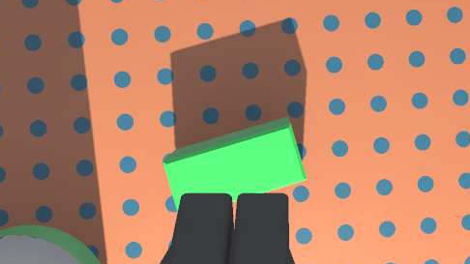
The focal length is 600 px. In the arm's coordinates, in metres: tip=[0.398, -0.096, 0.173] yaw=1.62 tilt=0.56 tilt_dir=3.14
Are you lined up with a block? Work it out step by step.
Block: at (237, 162)
Spot straight below the gripper: (249, 146)
Error right in the image ≈ -0.004 m
Error up in the image ≈ -0.006 m
Image right, in the arm's axes = (cos(yaw), sin(yaw)) = (cos(1.62), sin(1.62)) = (-0.049, 0.999)
Image up, in the arm's axes = (-sin(yaw), cos(yaw)) = (-0.999, -0.049)
Move = error right * image right + error up * image up = -0.004 * (-0.049, 0.999) + (-0.006) * (-0.999, -0.049) = (0.006, -0.004) m
New position = tip + move = (0.398, -0.096) + (0.006, -0.004) = (0.404, -0.100) m
Distance to move = sqrt(0.006^2 + (-0.004)^2) = 0.007 m
Lined up (within 0.02 m)? 0.007 < 0.02, so yes
